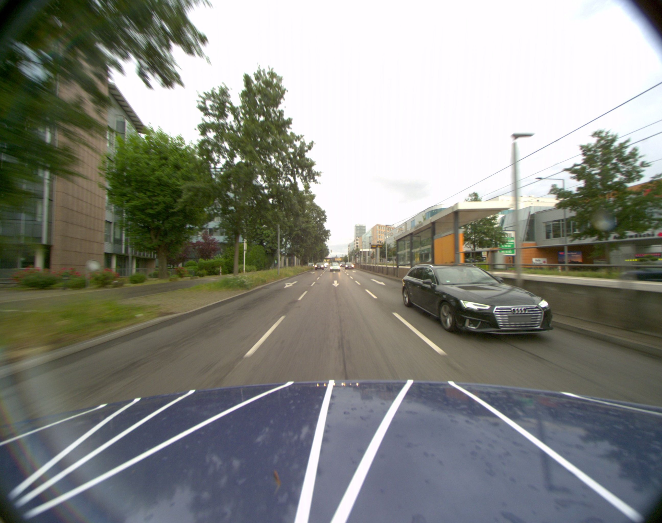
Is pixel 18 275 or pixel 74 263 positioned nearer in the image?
pixel 18 275

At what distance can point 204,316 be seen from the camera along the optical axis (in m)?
7.63

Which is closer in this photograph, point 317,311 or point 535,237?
point 317,311

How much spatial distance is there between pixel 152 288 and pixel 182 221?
7058 millimetres

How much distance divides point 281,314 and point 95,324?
438cm

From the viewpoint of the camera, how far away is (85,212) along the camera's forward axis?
71.8 feet

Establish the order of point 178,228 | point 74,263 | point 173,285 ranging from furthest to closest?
point 74,263 → point 178,228 → point 173,285

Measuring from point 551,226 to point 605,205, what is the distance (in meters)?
40.9

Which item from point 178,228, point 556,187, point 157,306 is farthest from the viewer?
point 556,187

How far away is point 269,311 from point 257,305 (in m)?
1.67

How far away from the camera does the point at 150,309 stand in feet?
26.4

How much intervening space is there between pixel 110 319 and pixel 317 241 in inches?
1642

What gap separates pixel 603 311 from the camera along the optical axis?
4.61 meters

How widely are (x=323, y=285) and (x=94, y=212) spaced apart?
82.0ft

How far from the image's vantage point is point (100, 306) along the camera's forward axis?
21.6 feet

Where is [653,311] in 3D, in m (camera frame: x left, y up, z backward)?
(-5.37, -0.80, -3.88)

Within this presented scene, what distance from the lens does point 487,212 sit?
10.3m

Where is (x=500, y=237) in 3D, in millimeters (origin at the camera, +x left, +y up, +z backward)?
(-28938, 4553, -39887)

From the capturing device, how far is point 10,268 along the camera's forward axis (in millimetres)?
4131

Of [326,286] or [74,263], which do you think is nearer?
[326,286]

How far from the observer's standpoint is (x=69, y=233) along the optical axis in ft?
65.5

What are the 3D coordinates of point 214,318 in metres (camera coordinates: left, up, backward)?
(3.71, -1.72, -7.33)

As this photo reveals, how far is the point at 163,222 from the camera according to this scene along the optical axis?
18565 mm
